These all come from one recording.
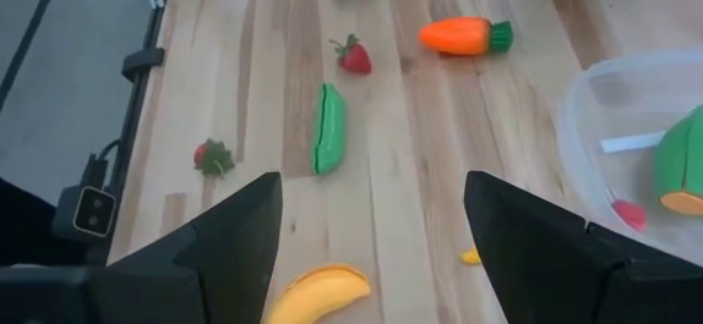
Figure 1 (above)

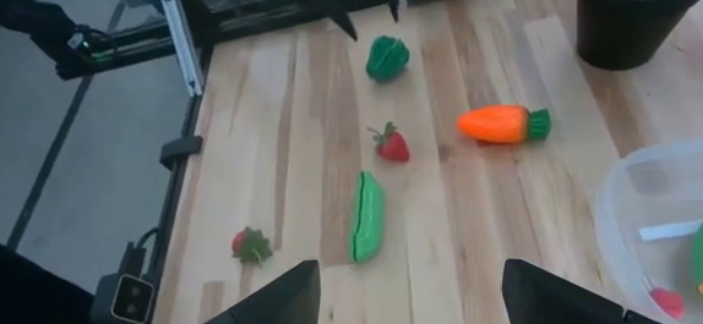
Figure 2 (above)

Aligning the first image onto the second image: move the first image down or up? down
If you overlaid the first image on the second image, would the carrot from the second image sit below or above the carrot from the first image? below
